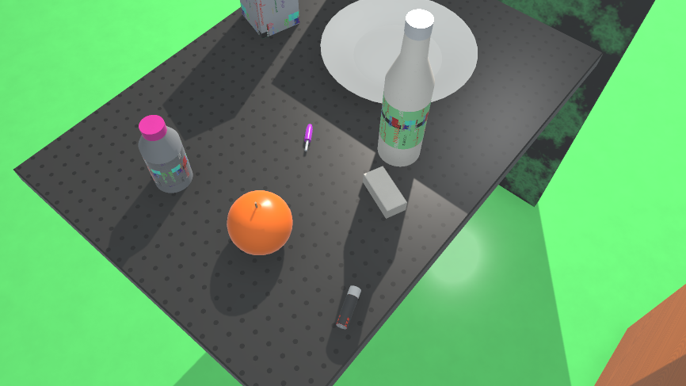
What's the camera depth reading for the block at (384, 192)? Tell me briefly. Estimated at 737 mm.
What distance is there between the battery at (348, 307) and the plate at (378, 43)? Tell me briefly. Somewhere around 449 mm.
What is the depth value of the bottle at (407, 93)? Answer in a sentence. That's 664 mm.
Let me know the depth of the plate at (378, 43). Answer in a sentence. I'd estimate 908 mm.
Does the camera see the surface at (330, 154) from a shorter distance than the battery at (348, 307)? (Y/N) N
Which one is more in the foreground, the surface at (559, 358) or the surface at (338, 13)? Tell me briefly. Going with the surface at (338, 13).
